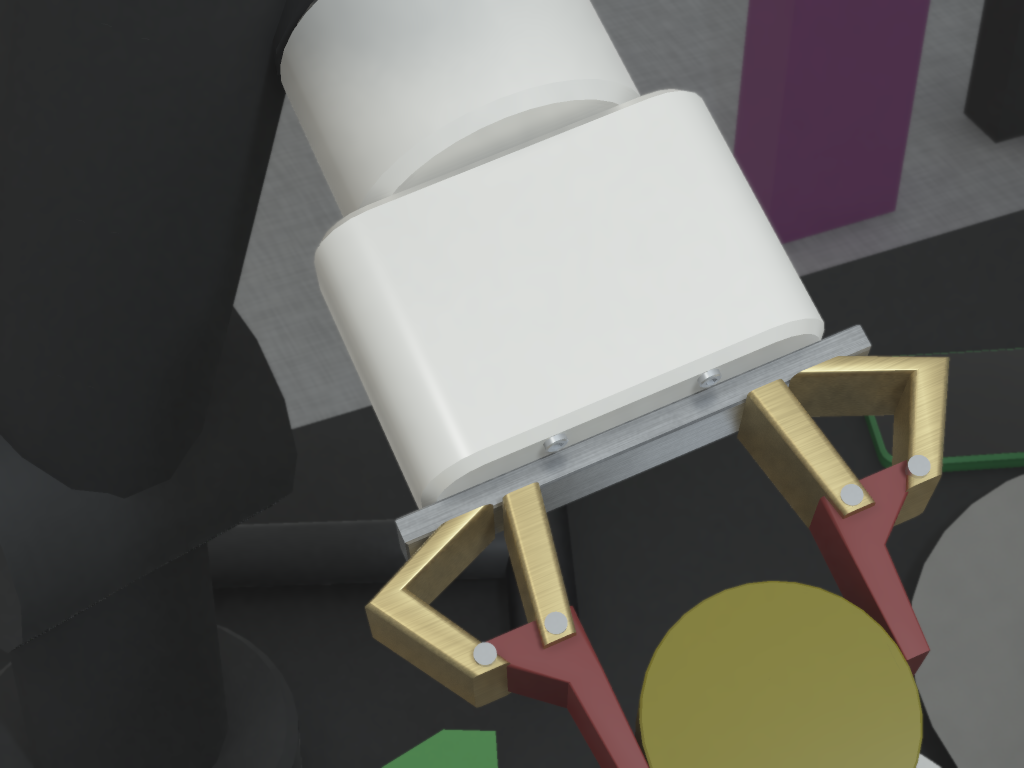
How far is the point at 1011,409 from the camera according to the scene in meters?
0.936

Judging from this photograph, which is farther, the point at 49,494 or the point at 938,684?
the point at 938,684

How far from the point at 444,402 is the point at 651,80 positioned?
6.529 feet

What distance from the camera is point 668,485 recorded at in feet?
2.987

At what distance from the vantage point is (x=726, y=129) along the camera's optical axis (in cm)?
232.0

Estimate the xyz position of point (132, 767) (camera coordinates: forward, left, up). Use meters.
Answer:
(0.726, 0.127, -0.128)

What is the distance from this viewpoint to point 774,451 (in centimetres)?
44.6

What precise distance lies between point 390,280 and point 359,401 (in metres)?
1.557

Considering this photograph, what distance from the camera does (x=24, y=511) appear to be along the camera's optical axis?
61.7 cm

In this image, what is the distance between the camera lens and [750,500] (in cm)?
90.5

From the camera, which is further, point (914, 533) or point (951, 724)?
point (914, 533)

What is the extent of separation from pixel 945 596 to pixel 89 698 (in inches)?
13.22

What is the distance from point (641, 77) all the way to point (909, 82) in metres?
0.379

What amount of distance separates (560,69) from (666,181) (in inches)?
1.25

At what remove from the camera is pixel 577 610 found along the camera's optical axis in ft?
2.742

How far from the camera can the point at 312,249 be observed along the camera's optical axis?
2.158m

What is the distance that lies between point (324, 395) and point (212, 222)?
58.11 inches

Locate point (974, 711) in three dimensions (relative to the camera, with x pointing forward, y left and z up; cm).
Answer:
(80.4, -17.1, -12.1)

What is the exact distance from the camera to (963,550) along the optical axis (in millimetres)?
859

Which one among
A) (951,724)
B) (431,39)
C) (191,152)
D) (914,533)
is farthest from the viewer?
(914,533)

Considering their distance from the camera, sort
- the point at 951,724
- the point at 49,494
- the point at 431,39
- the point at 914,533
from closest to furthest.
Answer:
the point at 431,39
the point at 49,494
the point at 951,724
the point at 914,533

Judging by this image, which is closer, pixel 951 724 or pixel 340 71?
pixel 340 71

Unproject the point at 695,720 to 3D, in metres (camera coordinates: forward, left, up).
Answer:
(0.416, -0.035, -0.064)
